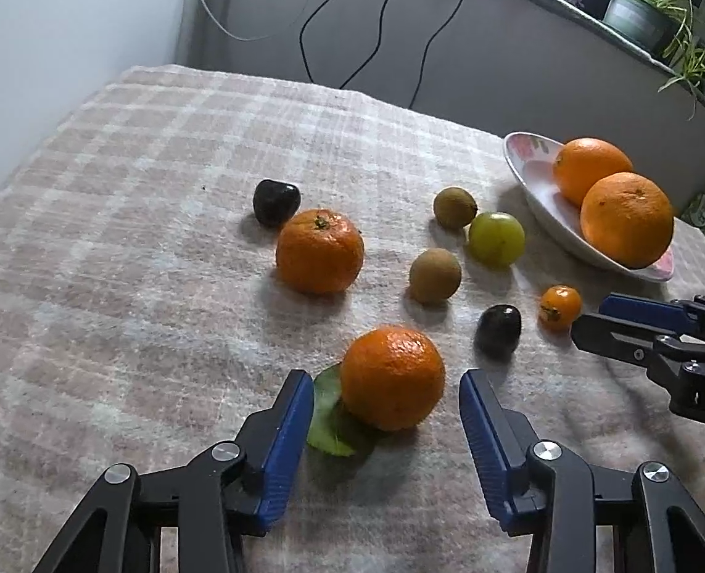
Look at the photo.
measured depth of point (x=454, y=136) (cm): 33
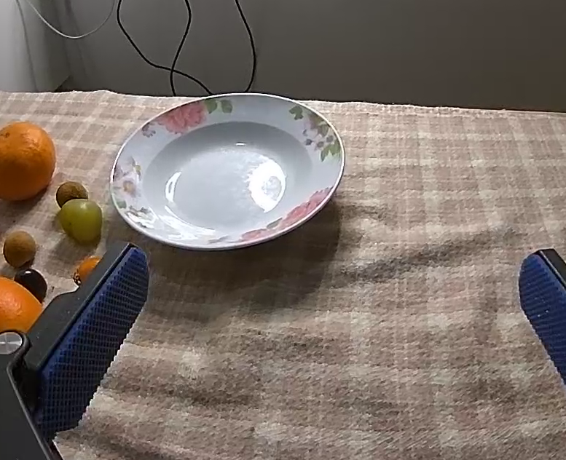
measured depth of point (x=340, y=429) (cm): 22
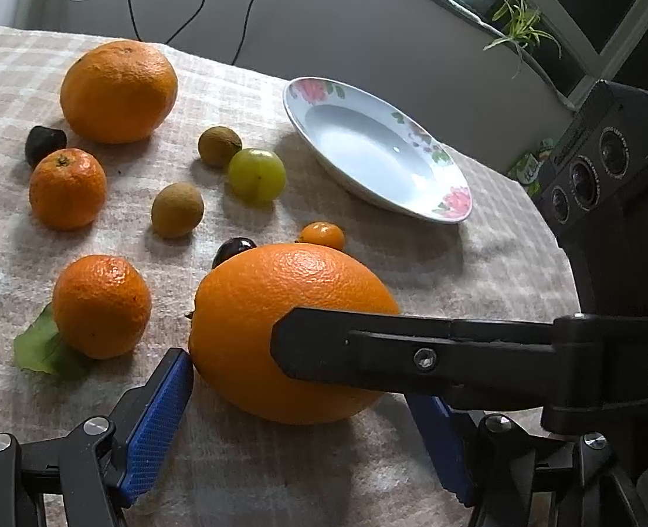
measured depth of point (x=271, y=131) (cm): 27
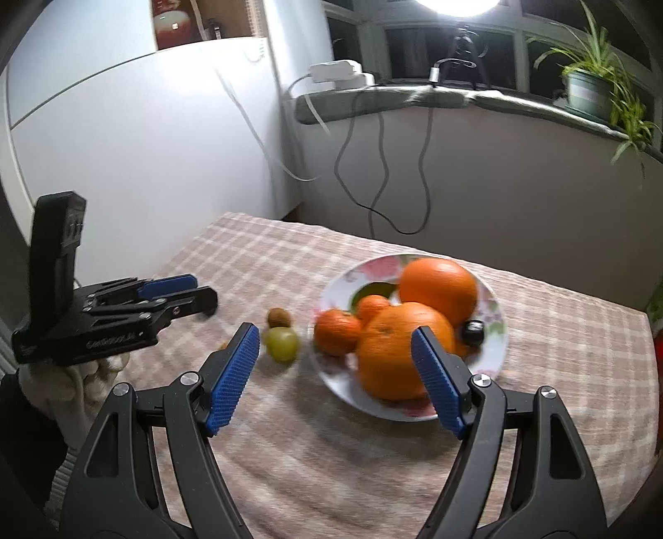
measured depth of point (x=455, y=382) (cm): 7
